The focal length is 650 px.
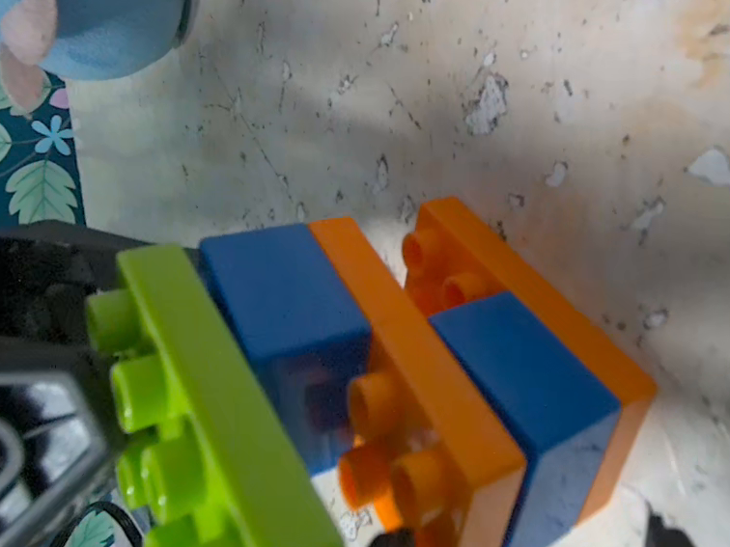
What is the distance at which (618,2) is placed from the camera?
9.7cm

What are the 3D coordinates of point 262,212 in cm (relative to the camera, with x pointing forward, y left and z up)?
(24.1, 3.3, 2.1)

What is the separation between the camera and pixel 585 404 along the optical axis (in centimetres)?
10.0

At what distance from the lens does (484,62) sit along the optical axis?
127mm

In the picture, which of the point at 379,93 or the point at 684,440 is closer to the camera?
the point at 684,440

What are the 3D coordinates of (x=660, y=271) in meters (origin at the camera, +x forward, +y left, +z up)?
(0.100, -0.049, 0.000)

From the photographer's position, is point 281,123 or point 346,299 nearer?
point 346,299

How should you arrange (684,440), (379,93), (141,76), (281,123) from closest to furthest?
1. (684,440)
2. (379,93)
3. (281,123)
4. (141,76)

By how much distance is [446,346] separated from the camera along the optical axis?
108mm

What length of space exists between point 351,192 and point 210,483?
0.327 feet

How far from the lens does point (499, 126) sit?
0.415 ft

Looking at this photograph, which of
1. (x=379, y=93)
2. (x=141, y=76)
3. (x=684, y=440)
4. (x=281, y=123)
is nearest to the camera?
(x=684, y=440)

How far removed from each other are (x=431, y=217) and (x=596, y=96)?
0.044 metres

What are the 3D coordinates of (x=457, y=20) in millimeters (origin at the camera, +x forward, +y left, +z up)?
(131, -20, 50)

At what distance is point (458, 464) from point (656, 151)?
5.4cm

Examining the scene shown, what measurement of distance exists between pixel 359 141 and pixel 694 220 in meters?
0.099

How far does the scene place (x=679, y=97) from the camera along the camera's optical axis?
0.091 metres

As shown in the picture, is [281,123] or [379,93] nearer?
[379,93]

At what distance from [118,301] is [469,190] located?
0.068m

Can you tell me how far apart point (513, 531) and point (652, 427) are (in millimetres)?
30

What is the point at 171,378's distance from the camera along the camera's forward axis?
0.103 m

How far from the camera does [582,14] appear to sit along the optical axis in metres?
0.103

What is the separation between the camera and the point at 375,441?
0.106 meters
